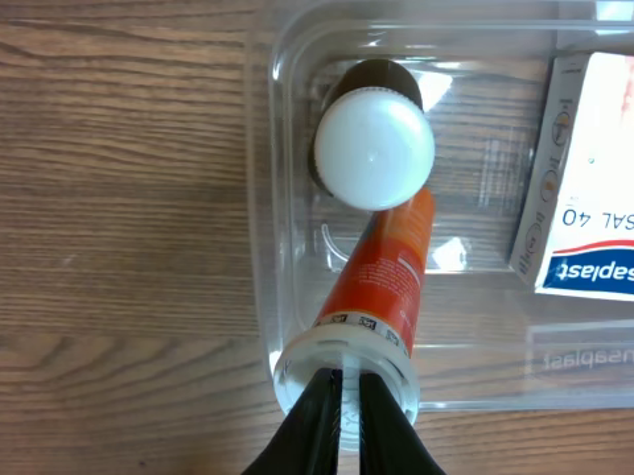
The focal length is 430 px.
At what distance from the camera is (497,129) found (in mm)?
210

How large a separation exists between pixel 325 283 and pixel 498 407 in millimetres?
140

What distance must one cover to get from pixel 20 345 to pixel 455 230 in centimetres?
25.4

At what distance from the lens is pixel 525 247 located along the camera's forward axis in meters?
0.213

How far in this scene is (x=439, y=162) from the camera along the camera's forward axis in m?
0.215

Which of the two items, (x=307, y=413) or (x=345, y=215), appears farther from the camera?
(x=345, y=215)

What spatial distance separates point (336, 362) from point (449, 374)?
187 mm

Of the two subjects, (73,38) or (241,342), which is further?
(241,342)

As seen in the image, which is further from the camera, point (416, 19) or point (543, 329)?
point (543, 329)

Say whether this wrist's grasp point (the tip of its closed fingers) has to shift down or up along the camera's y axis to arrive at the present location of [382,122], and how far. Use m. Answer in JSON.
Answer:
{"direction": "up", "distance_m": 0.061}

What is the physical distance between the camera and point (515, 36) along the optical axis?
197mm

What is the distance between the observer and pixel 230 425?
27.1 cm

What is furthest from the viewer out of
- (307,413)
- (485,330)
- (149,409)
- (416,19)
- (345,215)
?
(149,409)

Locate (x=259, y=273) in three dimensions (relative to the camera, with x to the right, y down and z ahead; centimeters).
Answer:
(-3.1, 2.0, 23.8)

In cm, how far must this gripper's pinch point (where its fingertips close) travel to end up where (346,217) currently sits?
13.9

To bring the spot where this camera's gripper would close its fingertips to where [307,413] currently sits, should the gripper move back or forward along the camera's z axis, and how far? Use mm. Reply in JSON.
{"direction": "back", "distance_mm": 24}

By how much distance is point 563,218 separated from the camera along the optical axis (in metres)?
0.182

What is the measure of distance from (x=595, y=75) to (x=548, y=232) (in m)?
0.068

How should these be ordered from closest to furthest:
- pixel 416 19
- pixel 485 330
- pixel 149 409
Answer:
pixel 416 19 → pixel 485 330 → pixel 149 409

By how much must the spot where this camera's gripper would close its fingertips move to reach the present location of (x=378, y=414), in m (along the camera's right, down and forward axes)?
(0.004, -0.004, -0.024)

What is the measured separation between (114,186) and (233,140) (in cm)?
6.6

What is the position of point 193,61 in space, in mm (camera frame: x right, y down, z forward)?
(-58, -83, 206)

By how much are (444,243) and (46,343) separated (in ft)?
0.763

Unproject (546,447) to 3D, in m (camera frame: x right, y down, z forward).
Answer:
(0.153, 0.141, 0.273)

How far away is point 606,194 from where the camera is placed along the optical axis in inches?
6.95

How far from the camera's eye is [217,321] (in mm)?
248

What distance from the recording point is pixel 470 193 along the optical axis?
0.220 metres
